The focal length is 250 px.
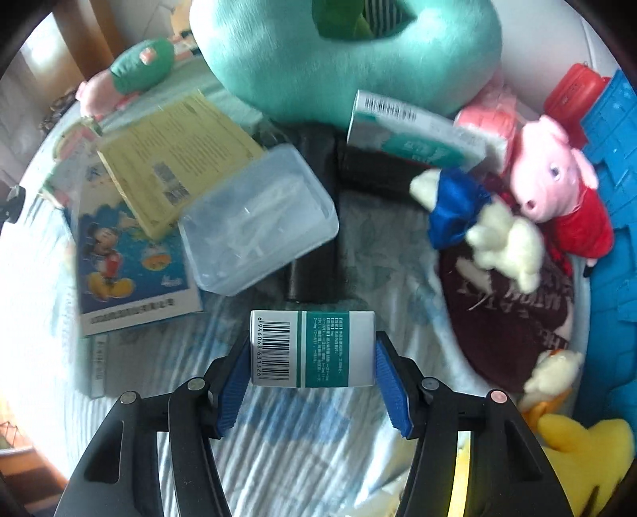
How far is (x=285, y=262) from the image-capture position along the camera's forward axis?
0.471 ft

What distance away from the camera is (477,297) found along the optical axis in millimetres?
151

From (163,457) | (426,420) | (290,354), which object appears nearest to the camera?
(426,420)

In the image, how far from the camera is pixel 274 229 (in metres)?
0.142

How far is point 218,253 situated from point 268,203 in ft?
0.138

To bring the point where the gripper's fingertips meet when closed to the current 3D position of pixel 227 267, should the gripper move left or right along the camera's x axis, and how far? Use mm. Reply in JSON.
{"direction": "left", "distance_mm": 52}

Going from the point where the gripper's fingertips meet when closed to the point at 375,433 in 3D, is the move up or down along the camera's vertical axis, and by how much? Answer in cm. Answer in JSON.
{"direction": "down", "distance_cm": 7.9}

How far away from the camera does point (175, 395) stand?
0.208 ft

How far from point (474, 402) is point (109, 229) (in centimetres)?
22.3

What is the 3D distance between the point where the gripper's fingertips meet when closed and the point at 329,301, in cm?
3.4

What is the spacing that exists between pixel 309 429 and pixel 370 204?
0.572ft

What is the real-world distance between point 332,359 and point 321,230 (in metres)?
0.073

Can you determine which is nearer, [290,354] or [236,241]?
[290,354]

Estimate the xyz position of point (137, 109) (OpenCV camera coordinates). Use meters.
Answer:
(-0.250, -0.231, 0.222)

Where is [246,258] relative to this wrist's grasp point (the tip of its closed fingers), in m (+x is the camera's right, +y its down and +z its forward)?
(-0.041, -0.044, 0.011)

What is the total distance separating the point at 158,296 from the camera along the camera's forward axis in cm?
13.1

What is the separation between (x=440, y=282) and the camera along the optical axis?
0.164m

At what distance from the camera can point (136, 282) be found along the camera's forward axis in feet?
0.421

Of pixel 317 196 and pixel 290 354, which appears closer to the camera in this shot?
pixel 290 354

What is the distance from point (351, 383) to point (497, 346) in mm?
131

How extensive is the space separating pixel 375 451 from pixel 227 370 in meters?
0.134

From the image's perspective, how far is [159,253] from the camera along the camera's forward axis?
0.443 ft

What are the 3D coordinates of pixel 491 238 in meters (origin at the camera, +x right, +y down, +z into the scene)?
(0.110, -0.021, 0.122)

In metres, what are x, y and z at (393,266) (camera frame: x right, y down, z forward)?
(0.058, -0.004, 0.174)

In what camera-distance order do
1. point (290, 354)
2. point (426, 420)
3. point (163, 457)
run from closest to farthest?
point (426, 420) < point (290, 354) < point (163, 457)

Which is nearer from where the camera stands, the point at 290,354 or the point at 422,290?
the point at 290,354

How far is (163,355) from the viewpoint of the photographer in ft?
0.499
